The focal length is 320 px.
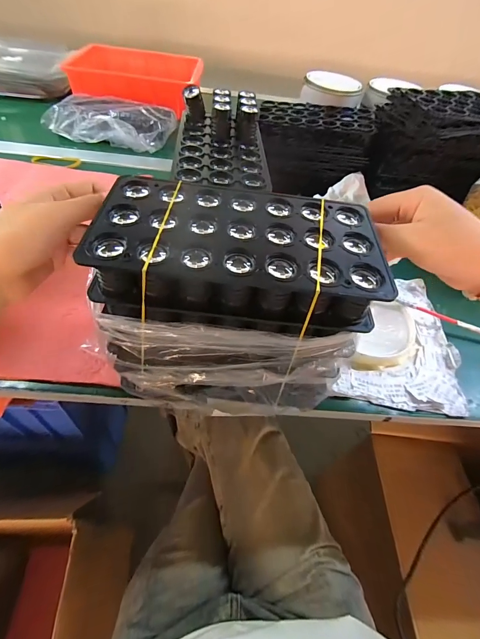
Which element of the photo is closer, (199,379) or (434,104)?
(199,379)

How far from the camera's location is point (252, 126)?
357mm

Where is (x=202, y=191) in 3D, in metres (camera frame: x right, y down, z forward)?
(-0.029, -0.099, 0.235)

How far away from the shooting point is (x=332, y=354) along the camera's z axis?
9.67 inches

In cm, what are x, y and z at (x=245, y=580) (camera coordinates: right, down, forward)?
(0.7, 36.1, 48.2)

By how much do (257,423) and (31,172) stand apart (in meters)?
0.550

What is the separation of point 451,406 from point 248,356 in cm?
25.4

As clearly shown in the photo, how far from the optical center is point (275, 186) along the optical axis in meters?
0.543

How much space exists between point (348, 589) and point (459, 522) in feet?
1.279

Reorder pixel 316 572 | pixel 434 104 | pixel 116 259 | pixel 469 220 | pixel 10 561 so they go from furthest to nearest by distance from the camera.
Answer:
pixel 10 561
pixel 316 572
pixel 434 104
pixel 469 220
pixel 116 259

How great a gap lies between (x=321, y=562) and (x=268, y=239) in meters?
0.468

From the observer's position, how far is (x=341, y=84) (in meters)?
0.546

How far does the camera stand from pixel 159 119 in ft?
1.950

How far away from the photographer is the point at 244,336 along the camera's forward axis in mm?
227

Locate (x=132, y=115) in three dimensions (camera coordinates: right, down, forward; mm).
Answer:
(-211, -405, 587)

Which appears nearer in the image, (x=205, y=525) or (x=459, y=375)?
(x=459, y=375)

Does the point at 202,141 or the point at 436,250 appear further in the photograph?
the point at 202,141

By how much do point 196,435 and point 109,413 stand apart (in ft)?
1.452

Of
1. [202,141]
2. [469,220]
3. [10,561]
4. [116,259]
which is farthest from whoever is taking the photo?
[10,561]

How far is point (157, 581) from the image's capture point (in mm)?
477

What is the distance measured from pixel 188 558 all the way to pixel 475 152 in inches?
29.25

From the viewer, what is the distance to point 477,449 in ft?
2.426

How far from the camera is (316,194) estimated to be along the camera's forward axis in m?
0.529
